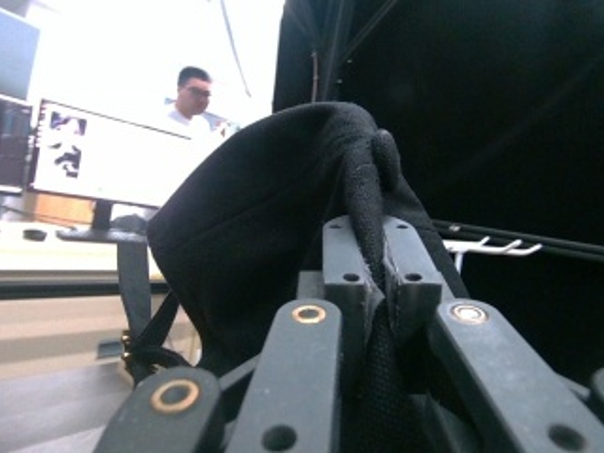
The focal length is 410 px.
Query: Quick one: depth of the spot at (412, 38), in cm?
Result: 146.9 cm
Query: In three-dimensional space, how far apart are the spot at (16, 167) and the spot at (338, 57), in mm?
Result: 1316 mm
